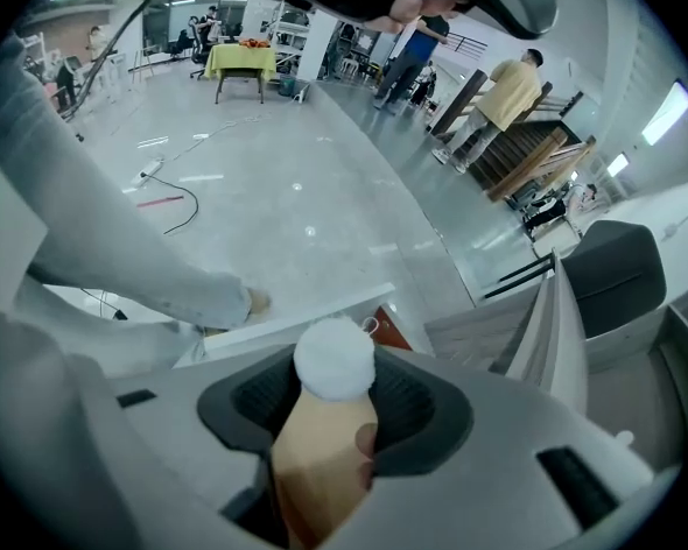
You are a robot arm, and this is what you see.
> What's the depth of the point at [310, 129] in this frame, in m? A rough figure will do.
around 1.38 m
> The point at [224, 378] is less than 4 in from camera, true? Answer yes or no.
yes
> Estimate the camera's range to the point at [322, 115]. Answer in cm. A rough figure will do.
around 151 cm
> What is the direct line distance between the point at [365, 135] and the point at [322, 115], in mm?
around 906 mm
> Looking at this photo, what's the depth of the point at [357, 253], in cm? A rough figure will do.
around 96 cm
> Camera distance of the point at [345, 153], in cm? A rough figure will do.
around 135 cm
